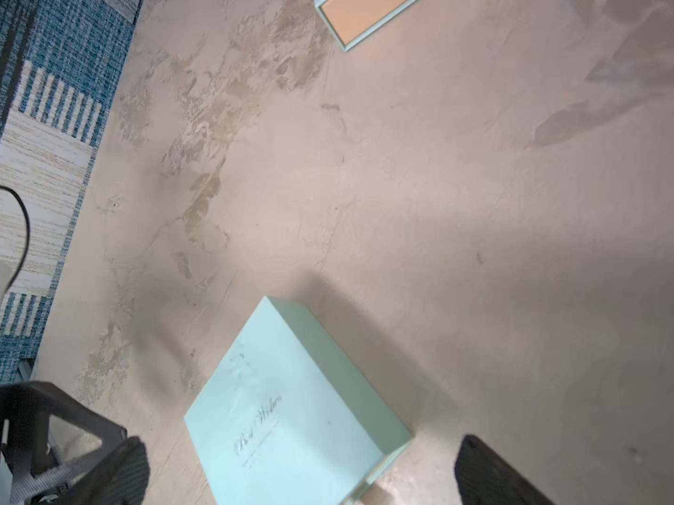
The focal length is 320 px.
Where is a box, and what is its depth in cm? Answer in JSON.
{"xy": [294, 428], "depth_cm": 14.8}
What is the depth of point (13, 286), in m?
0.520
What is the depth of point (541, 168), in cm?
13.8
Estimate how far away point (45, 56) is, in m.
0.482
